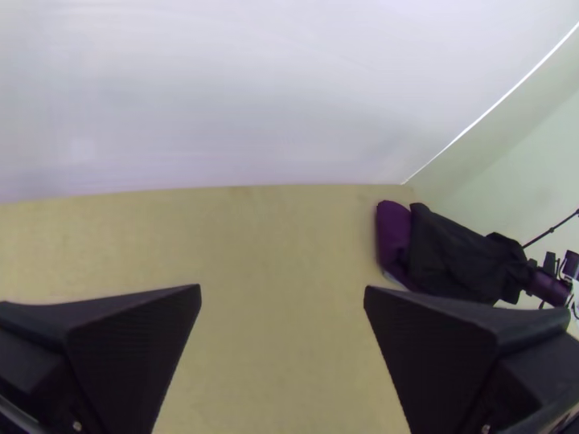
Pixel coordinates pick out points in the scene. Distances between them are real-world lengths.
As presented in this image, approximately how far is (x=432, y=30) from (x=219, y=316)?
66.1cm

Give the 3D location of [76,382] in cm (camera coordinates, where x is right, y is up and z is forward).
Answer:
(-4.3, -3.3, 3.6)

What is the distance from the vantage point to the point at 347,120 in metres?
0.628

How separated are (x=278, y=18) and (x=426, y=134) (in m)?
0.696

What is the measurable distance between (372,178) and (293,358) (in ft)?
2.550

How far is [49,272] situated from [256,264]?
303 millimetres

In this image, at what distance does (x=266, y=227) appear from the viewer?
1.516ft

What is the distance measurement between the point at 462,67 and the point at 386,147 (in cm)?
35.8

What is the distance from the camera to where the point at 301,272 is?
1.480 feet

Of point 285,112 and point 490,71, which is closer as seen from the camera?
point 285,112

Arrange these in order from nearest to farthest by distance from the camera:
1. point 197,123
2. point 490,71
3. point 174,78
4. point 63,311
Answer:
1. point 63,311
2. point 174,78
3. point 197,123
4. point 490,71

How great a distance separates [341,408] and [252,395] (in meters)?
0.153

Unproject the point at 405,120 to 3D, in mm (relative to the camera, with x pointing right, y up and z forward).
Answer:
(335, 276, 714)

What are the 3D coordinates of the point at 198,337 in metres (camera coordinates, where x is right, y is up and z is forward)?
(-0.115, -0.153, 0.316)

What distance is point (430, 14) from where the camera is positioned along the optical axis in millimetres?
383

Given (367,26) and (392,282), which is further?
(392,282)

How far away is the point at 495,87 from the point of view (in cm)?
68.4

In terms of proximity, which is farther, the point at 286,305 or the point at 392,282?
the point at 392,282

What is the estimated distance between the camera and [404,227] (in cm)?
55.3

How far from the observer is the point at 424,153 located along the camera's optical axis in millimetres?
961

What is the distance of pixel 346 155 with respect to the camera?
0.774 metres

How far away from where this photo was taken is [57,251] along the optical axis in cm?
26.4

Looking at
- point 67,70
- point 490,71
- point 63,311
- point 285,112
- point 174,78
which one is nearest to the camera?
point 63,311
